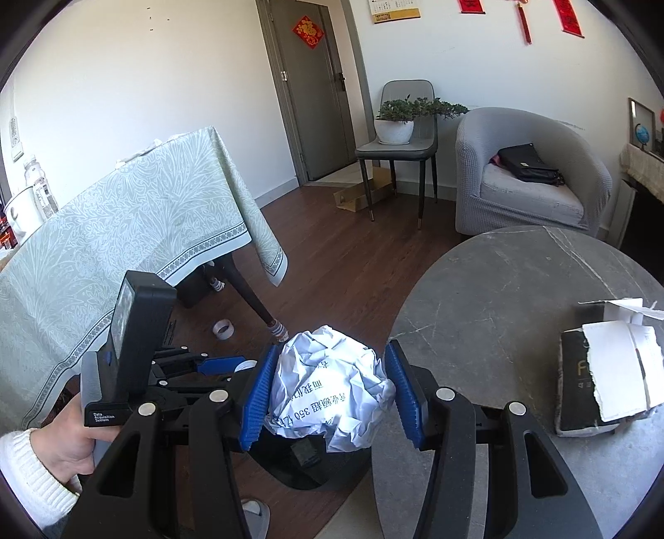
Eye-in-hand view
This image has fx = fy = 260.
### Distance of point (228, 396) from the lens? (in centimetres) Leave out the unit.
7.4

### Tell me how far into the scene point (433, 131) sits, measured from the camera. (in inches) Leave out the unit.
46.4

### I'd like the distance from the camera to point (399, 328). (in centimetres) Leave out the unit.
20.1

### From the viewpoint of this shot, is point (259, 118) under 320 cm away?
yes

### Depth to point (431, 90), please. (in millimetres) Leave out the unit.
1087

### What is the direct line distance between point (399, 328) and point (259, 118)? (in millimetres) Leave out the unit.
2154

